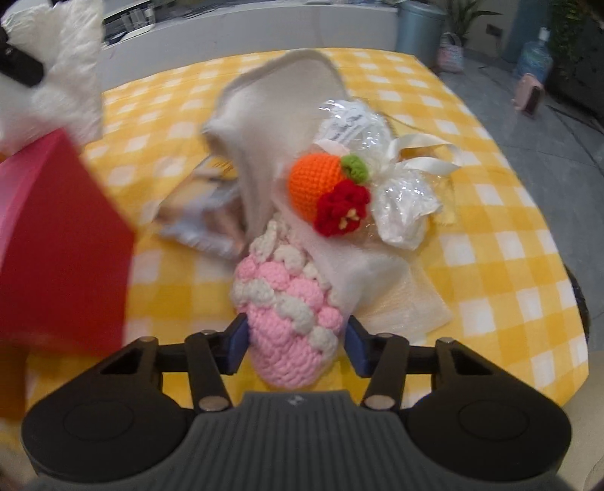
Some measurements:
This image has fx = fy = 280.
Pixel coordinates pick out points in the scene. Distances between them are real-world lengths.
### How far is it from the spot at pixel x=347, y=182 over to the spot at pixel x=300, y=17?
153.3cm

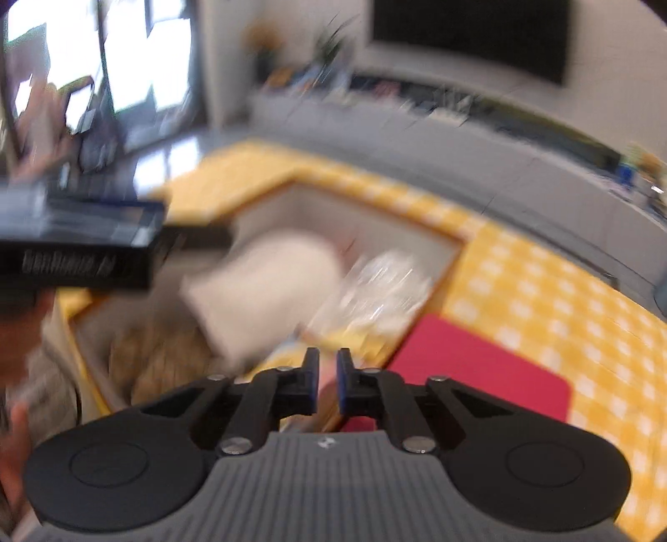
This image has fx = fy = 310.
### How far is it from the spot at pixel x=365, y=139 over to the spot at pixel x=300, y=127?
57.1cm

